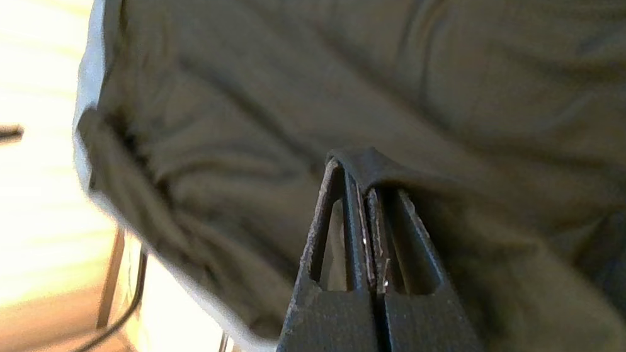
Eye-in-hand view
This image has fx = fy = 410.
- depth from camera for the spot at 603,155
In centimeters, please.
= 20.6
- Q: distance between the spot at 179,58 and the spot at 97,338? In centimeters, please.
= 156.6
- What's the distance to the spot at 582,26 from the camera position? In centimeters, please.
= 21.2
- ok so the spot at 179,58 and the spot at 432,92, which one is further away from the camera in this shot
= spot at 179,58
- Estimate how far the spot at 120,61 lies from the spot at 603,155 in the physical scene. In centimeters, please.
= 47.0
- From where the camera is, is the spot at 97,338 the more distant one compared to the spot at 120,61?
= Yes
- The spot at 269,256: less than 10 centimeters from camera?
= No
